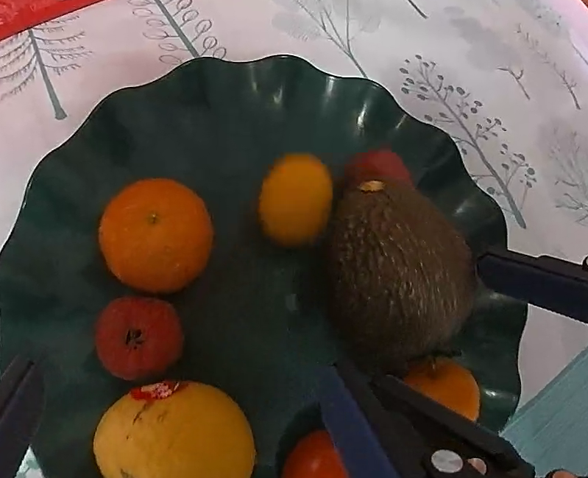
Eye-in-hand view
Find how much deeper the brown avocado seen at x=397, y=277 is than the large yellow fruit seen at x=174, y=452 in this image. ~3.8 cm
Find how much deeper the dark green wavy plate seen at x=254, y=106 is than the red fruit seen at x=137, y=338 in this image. ~6.4 cm
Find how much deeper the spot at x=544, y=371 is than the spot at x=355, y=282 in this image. ~6.1 cm
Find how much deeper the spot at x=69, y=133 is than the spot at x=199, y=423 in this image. ~7.4 cm
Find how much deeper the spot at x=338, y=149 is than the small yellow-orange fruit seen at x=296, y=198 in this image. ~4.9 cm
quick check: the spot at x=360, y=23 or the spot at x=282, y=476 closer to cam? the spot at x=282, y=476
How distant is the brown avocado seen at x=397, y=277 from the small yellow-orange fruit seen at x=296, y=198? ~5.0 cm
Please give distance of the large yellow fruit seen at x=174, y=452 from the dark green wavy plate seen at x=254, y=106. ~16.2 cm
